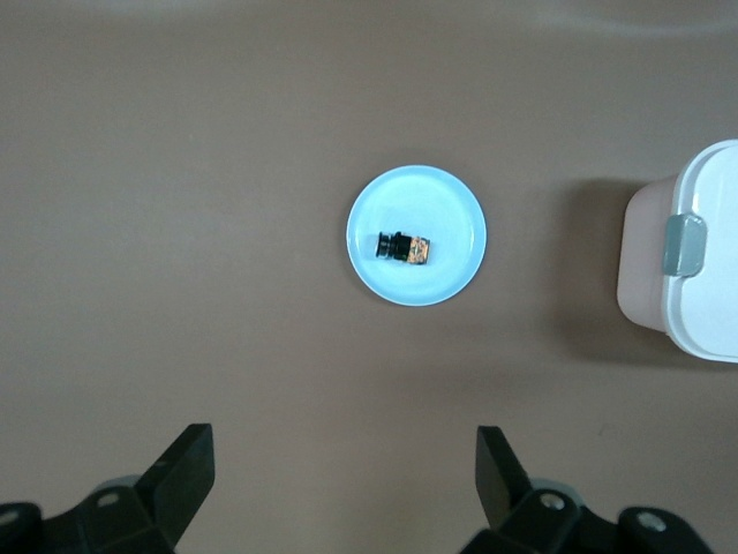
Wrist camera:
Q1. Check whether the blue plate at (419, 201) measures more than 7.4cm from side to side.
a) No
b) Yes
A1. b

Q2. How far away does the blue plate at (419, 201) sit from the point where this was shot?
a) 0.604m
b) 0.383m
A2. a

